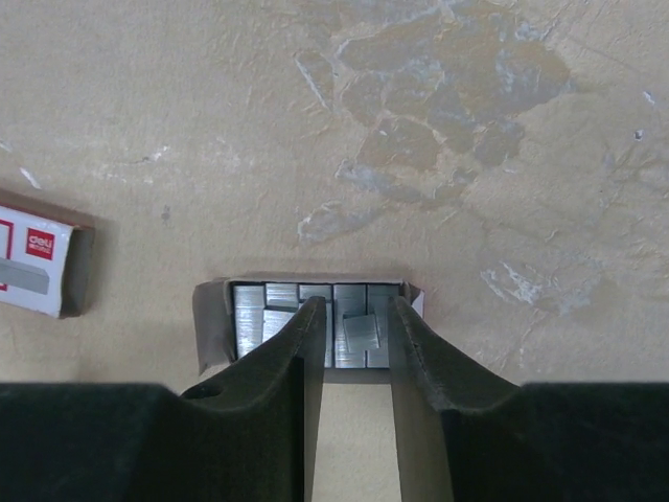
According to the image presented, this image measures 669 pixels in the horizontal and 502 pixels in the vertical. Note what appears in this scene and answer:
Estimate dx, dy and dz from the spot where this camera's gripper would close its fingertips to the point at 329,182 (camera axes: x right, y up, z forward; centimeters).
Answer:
(-0.9, 4.4, 2.4)

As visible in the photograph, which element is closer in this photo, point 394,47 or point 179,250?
point 394,47

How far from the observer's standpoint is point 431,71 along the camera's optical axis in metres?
0.163

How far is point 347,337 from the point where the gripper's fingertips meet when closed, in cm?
3.2

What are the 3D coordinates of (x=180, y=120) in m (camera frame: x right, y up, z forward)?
(-0.057, 0.048, 0.172)

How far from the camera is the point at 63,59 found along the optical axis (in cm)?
17.1

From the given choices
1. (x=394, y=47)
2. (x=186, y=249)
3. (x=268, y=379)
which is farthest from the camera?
(x=186, y=249)

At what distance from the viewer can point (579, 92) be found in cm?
16.1

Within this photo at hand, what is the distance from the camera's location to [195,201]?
17.8 cm

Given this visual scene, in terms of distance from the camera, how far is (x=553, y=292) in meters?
0.177

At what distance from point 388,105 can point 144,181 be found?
97 millimetres

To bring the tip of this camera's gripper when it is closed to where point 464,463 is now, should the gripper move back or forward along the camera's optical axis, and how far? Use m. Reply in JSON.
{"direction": "back", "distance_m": 0.096}

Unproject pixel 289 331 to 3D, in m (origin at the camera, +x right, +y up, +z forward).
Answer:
(-0.011, -0.019, 0.110)

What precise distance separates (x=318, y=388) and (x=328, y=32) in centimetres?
12.2

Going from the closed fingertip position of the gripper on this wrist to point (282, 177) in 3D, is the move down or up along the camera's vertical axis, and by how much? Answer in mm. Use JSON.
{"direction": "up", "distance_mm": 46}

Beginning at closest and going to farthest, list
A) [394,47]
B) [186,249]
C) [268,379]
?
[268,379] < [394,47] < [186,249]

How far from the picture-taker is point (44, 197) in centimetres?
18.1

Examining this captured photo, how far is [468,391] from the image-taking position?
0.236 feet

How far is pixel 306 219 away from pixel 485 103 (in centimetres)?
7.9

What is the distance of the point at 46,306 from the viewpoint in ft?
0.571

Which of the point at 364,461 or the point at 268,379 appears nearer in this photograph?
the point at 268,379

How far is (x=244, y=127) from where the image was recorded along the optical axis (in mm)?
171

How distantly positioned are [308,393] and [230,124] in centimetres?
11.1

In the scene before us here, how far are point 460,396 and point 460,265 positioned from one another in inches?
4.44

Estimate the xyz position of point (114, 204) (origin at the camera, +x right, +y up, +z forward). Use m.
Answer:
(-0.085, 0.018, 0.180)

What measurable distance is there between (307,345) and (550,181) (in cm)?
12.0

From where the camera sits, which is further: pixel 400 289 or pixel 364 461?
pixel 364 461
